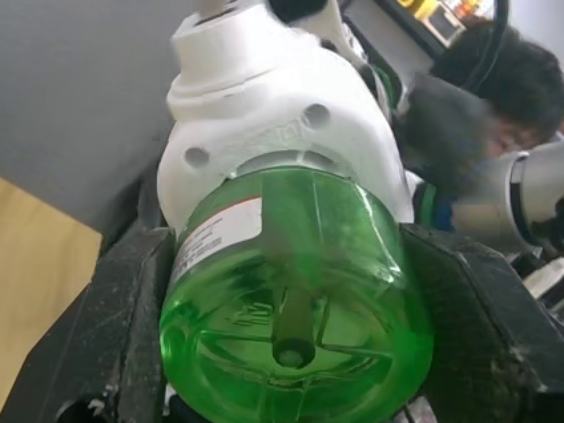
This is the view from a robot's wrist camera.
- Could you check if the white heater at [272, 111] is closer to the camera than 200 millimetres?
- yes
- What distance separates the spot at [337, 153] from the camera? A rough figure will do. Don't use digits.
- one hundred twenty millimetres
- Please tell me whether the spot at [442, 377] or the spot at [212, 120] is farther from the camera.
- the spot at [212, 120]
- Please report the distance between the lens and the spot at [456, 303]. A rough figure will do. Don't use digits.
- seventy-five millimetres
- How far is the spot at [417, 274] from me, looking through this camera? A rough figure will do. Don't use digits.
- eighty-six millimetres
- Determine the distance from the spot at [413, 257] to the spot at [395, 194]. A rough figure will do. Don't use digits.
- forty millimetres
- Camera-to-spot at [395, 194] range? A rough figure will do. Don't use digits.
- one hundred twenty-six millimetres
